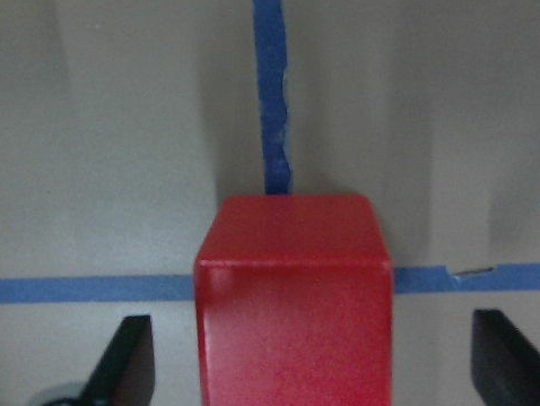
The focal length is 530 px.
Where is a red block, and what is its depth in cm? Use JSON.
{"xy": [293, 297], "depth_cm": 13.0}
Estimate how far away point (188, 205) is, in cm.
17.9
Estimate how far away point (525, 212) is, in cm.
17.0
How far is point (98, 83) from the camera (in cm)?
17.2
